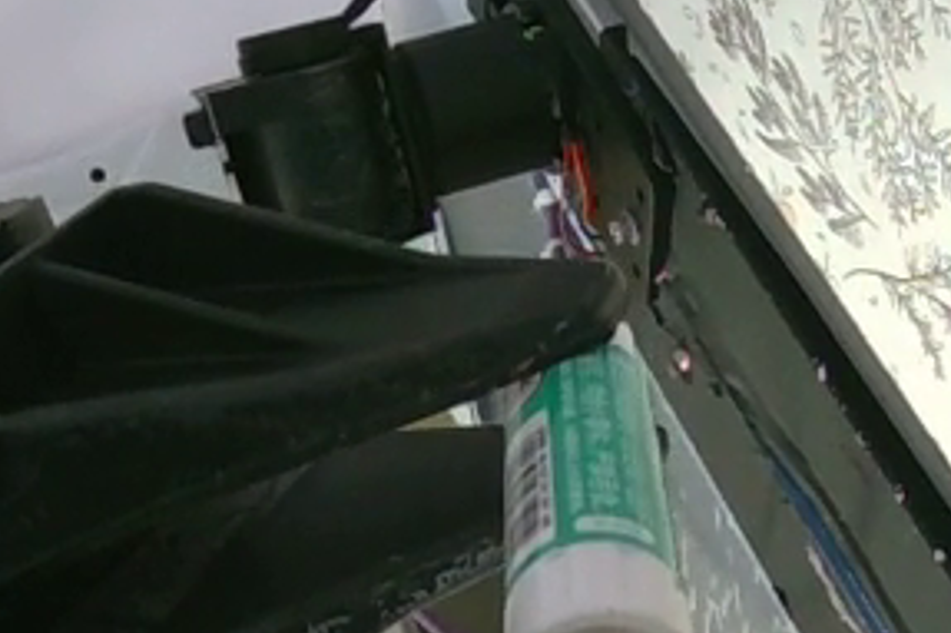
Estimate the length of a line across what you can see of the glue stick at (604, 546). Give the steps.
Actual size ≈ 1.8 cm
Edges: (508, 561), (675, 536)
Size in pixels = √((675 − 508)² + (561 − 536)²) = 169 px
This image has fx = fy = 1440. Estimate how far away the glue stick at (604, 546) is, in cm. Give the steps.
Depth = focal length × actual size / size in pixels = 1440 × 1.8 / 169 = 15.3 cm
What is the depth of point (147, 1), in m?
0.829
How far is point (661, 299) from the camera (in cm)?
56.0
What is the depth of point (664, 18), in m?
0.479
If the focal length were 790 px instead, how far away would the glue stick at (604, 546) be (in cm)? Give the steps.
Depth = focal length × actual size / size in pixels = 790 × 1.8 / 169 = 8.4 cm
